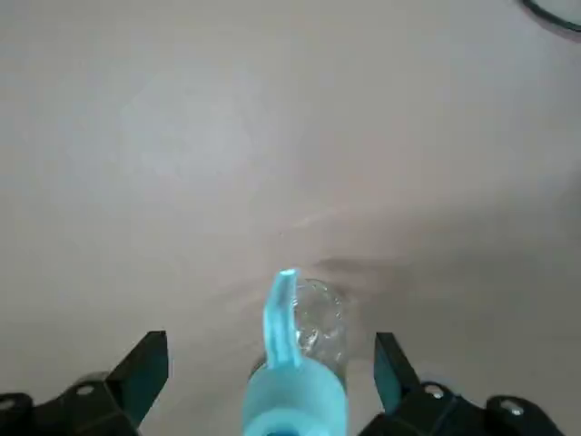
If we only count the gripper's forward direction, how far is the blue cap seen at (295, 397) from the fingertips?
Estimated 3 centimeters.
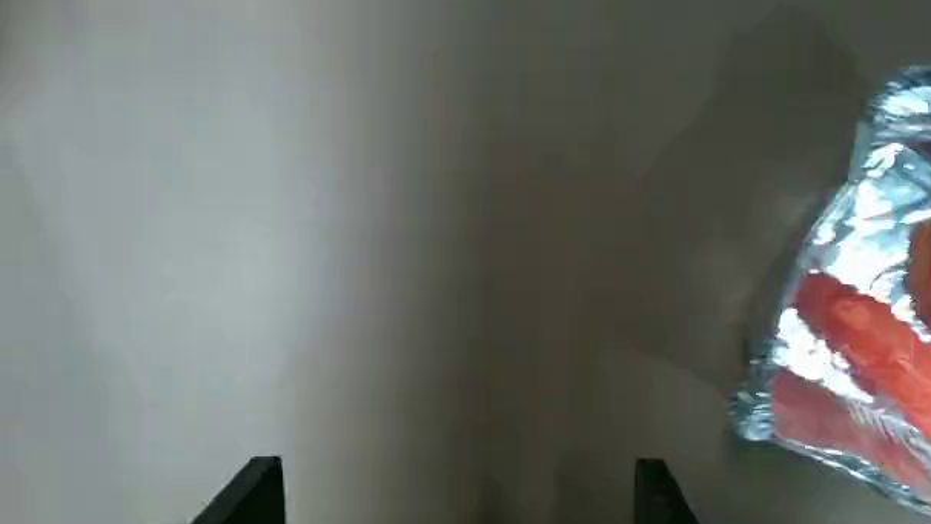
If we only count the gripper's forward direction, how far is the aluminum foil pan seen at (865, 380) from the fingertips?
Estimated 13 centimeters.
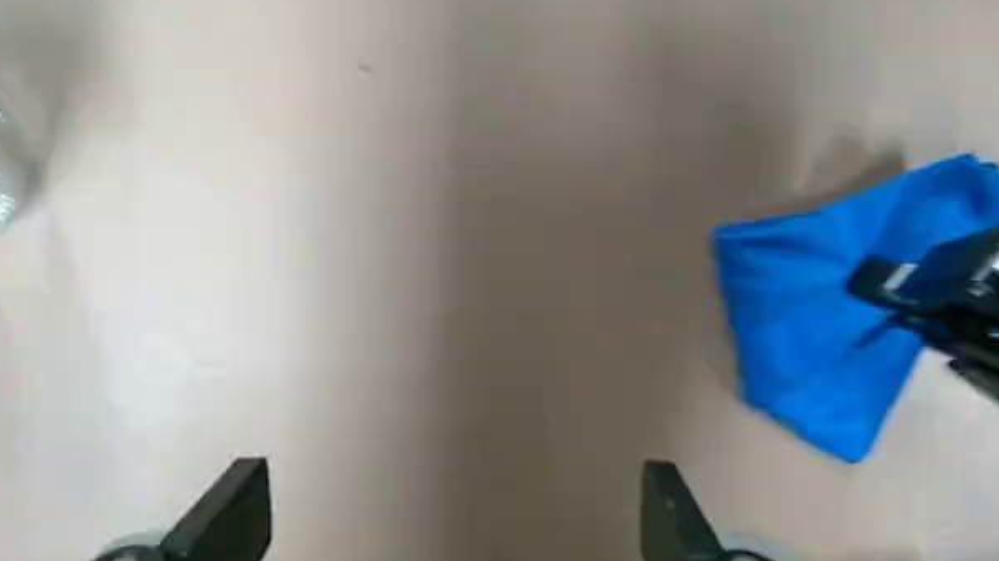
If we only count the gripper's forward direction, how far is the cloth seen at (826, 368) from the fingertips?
Estimated 20 centimeters.
